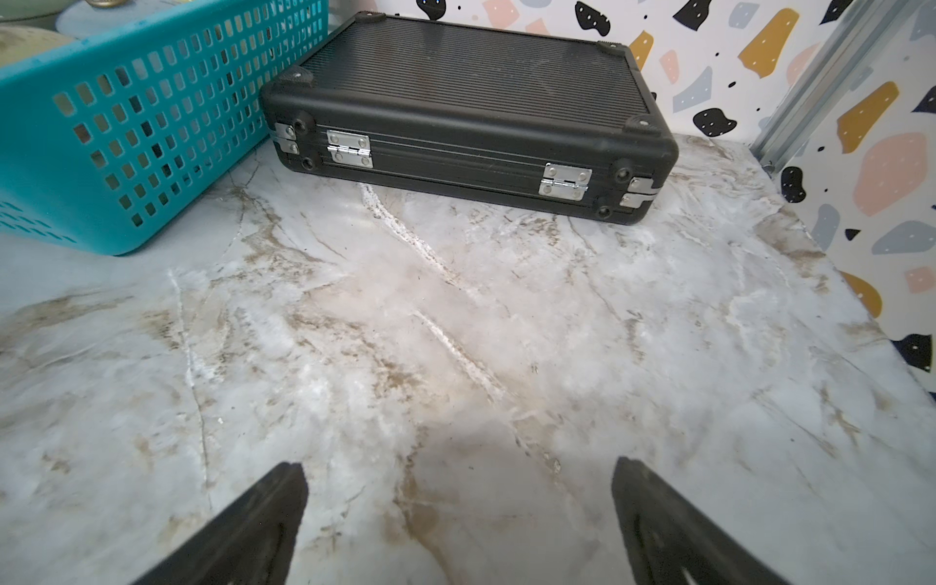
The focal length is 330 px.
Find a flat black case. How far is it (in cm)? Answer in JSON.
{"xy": [471, 101], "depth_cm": 23.9}
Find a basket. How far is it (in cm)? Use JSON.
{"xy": [127, 127], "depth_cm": 17.8}
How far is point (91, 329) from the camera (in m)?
0.179
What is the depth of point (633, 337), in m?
0.198
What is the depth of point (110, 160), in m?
0.175
